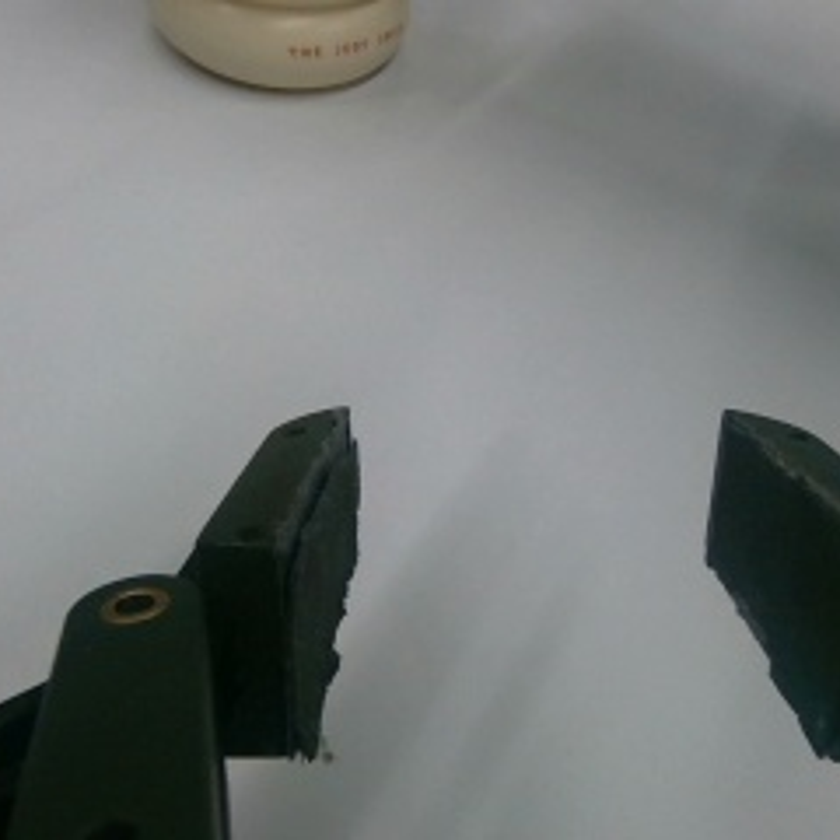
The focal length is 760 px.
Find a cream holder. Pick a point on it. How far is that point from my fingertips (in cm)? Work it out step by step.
Where the fingertips would meet: pixel (538, 463), depth ≈ 11.2 cm
Cream holder: pixel (292, 43), depth ≈ 27.3 cm
Ahead = object depth − fingertip depth = 27.3 − 11.2 = 16.1 cm
Right of the fingertips ≈ -7.3 cm
Down from the fingertips ≈ -14.2 cm
Distance = √(ahead² + right² + down²) = √(16.1² + (-7.3)² + (-14.2)²) = 22.7 cm
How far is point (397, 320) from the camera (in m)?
0.24
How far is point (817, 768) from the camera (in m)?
0.18
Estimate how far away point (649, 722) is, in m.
0.18
